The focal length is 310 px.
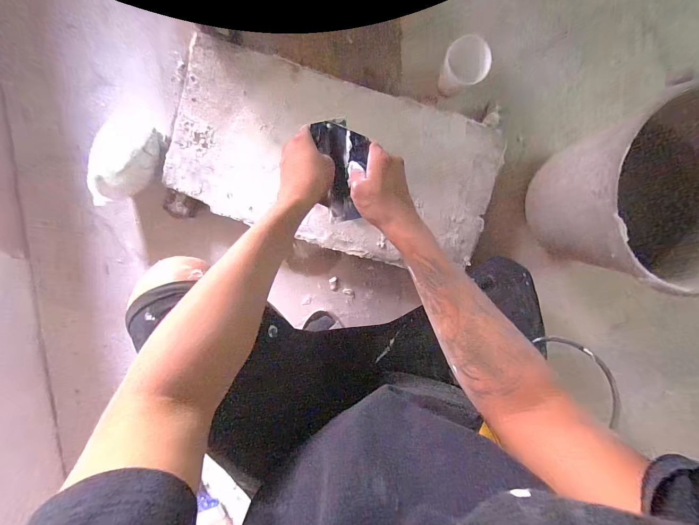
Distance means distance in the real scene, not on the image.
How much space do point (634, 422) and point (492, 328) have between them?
738mm

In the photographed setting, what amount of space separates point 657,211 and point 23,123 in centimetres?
120.8

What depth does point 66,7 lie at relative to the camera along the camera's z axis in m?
0.588

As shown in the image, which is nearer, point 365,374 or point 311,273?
point 365,374

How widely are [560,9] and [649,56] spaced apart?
0.198 m

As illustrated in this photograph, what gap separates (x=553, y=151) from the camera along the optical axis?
0.629 meters

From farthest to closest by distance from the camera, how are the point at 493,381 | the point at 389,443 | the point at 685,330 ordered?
the point at 685,330, the point at 493,381, the point at 389,443

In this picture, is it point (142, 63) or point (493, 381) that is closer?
point (493, 381)

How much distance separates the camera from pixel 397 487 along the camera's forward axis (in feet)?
0.780

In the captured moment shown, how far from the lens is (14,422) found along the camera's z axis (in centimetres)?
61.5

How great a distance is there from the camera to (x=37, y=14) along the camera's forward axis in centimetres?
57.6

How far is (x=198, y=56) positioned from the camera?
561 millimetres

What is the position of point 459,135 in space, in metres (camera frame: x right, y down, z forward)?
(0.211, -0.244, 0.591)

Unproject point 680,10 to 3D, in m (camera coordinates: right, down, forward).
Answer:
(0.651, -0.496, 0.608)

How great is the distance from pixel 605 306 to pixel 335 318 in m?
0.619

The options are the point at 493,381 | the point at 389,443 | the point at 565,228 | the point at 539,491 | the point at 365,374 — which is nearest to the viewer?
the point at 539,491

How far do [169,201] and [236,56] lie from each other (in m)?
0.294

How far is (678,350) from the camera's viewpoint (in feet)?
2.312

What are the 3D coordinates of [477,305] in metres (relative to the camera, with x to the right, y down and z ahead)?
(0.138, 0.046, 0.333)

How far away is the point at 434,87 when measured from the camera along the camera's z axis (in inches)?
24.29

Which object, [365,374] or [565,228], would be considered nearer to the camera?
[365,374]

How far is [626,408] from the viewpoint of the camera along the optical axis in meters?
0.740

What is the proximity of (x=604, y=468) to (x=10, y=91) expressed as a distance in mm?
980
